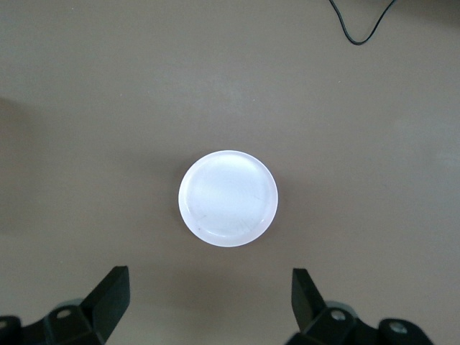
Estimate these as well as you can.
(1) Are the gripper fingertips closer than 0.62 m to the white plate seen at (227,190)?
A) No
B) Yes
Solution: B
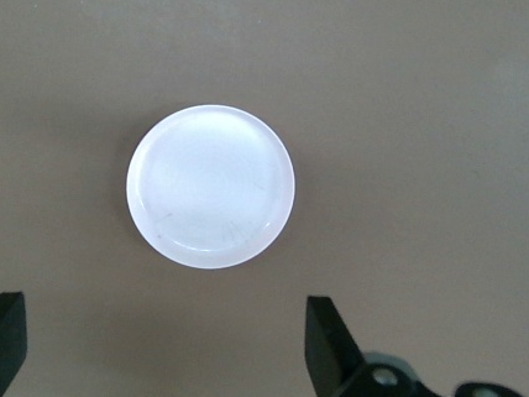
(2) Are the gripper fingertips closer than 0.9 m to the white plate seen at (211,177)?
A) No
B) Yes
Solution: B
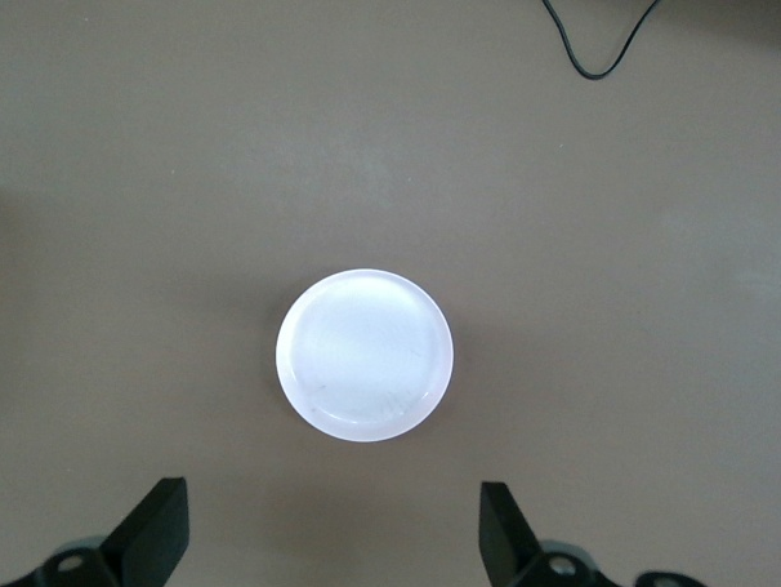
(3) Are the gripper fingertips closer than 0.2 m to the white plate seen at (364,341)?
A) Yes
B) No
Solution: B
